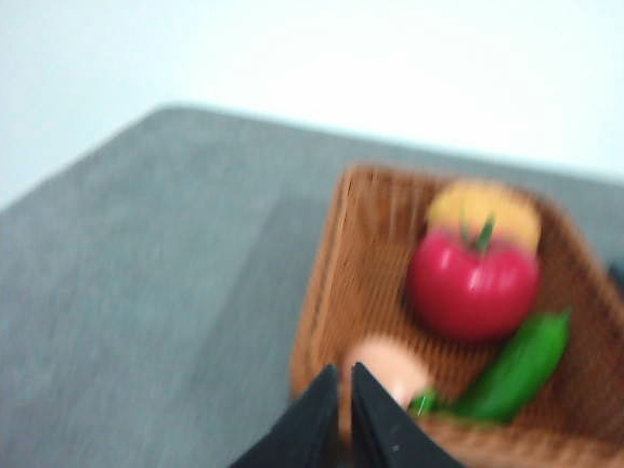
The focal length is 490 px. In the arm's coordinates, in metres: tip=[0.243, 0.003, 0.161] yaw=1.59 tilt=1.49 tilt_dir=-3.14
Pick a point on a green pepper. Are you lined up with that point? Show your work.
Green pepper: at (518, 365)
Spot straight below the gripper: below the image
Gap right in the image ≈ 0.117 m
Gap up in the image ≈ 0.138 m
Image right, in the arm's axes = (cos(yaw), sin(yaw)) = (cos(1.59), sin(1.59)) = (-0.019, 1.000)
Image up, in the arm's axes = (-sin(yaw), cos(yaw)) = (-1.000, -0.019)
Move = gap right × image right + gap up × image up = 0.117 × (-0.019, 1.000) + 0.138 × (-1.000, -0.019) = (-0.140, 0.114) m
Target = tip + move = (0.243, 0.003) + (-0.140, 0.114) = (0.103, 0.117) m
Length of the move = √((-0.140)² + 0.114²) = 0.181 m
Lined up (within 0.02 m)? 0.181 ≥ 0.02, so no
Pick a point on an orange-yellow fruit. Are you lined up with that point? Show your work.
Orange-yellow fruit: at (483, 209)
Spot straight below the gripper: below the image
Gap right in the image ≈ 0.119 m
Gap up in the image ≈ 0.282 m
Image right, in the arm's axes = (cos(yaw), sin(yaw)) = (cos(1.59), sin(1.59)) = (-0.019, 1.000)
Image up, in the arm's axes = (-sin(yaw), cos(yaw)) = (-1.000, -0.019)
Move = gap right × image right + gap up × image up = 0.119 × (-0.019, 1.000) + 0.282 × (-1.000, -0.019) = (-0.284, 0.114) m
Target = tip + move = (0.243, 0.003) + (-0.284, 0.114) = (-0.041, 0.117) m
Length of the move = √((-0.284)² + 0.114²) = 0.306 m
Lined up (within 0.02 m)? 0.306 ≥ 0.02, so no
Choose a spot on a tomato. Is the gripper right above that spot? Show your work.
Tomato: at (472, 284)
Spot straight below the gripper: below the image
Gap right in the image ≈ 0.094 m
Gap up in the image ≈ 0.186 m
Image right, in the arm's axes = (cos(yaw), sin(yaw)) = (cos(1.59), sin(1.59)) = (-0.019, 1.000)
Image up, in the arm's axes = (-sin(yaw), cos(yaw)) = (-1.000, -0.019)
Move = gap right × image right + gap up × image up = 0.094 × (-0.019, 1.000) + 0.186 × (-1.000, -0.019) = (-0.188, 0.090) m
Target = tip + move = (0.243, 0.003) + (-0.188, 0.090) = (0.055, 0.093) m
Length of the move = √((-0.188)² + 0.090²) = 0.208 m
Lined up (within 0.02 m)? 0.208 ≥ 0.02, so no
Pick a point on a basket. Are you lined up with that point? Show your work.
Basket: at (359, 272)
Spot straight below the gripper: below the image
Gap right in the image ≈ 0.026 m
Gap up in the image ≈ 0.247 m
Image right, in the arm's axes = (cos(yaw), sin(yaw)) = (cos(1.59), sin(1.59)) = (-0.019, 1.000)
Image up, in the arm's axes = (-sin(yaw), cos(yaw)) = (-1.000, -0.019)
Move = gap right × image right + gap up × image up = 0.026 × (-0.019, 1.000) + 0.247 × (-1.000, -0.019) = (-0.247, 0.021) m
Target = tip + move = (0.243, 0.003) + (-0.247, 0.021) = (-0.004, 0.024) m
Length of the move = √((-0.247)² + 0.021²) = 0.248 m
Lined up (within 0.02 m)? 0.248 ≥ 0.02, so no
